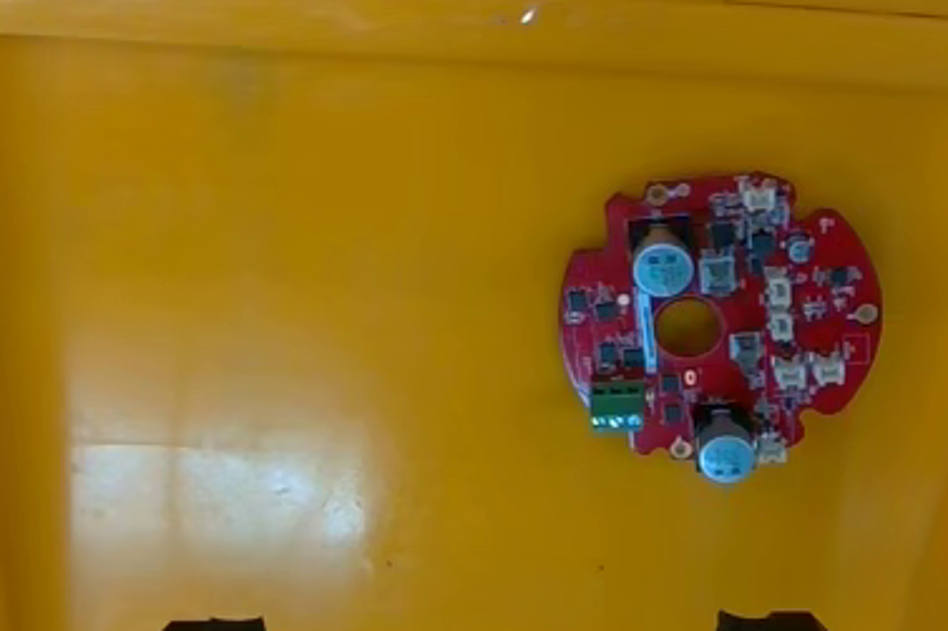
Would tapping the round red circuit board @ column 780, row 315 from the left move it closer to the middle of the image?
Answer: no
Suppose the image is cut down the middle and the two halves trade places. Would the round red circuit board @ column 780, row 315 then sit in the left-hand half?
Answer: yes
